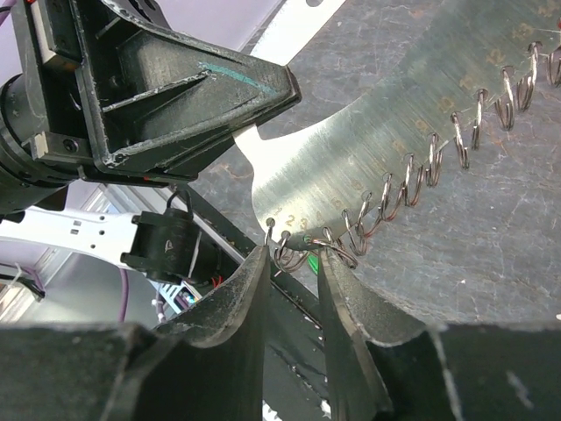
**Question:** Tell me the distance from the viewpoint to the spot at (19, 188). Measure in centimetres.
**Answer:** 21.5 centimetres

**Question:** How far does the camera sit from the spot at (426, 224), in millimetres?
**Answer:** 465 millimetres

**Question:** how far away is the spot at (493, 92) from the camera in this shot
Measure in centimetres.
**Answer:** 12.2 centimetres

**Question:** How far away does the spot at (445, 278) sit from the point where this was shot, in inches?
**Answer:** 17.1 inches

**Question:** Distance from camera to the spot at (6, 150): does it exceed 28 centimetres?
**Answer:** no

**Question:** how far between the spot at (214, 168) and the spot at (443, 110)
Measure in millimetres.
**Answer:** 538 millimetres

